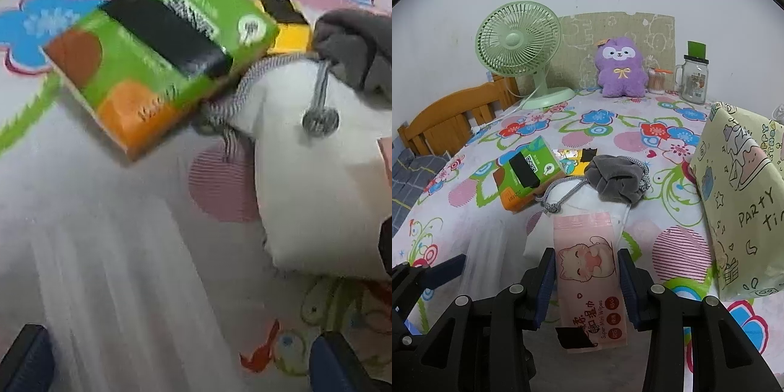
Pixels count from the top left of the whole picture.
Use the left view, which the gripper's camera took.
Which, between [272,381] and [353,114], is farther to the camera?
[353,114]

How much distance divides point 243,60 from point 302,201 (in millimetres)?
58

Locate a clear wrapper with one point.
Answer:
[153,384]

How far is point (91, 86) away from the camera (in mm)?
145

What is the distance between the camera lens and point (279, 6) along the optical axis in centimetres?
20.1

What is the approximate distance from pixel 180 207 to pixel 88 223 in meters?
0.032

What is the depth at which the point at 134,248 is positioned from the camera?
0.142 m

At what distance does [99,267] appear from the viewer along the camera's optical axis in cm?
13.7

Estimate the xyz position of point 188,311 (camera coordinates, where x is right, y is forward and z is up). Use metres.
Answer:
(-0.002, 0.130, -0.034)

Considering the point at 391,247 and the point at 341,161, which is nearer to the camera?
the point at 391,247

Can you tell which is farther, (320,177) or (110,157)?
(110,157)

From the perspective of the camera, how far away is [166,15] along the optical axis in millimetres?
150

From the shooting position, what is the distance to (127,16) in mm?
150

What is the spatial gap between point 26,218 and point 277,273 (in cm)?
8.7

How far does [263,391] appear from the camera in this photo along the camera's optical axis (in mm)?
116

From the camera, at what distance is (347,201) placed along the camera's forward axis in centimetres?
12.5

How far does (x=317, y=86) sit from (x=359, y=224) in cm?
5.7

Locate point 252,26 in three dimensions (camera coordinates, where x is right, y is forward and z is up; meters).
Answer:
(0.021, 0.152, 0.061)
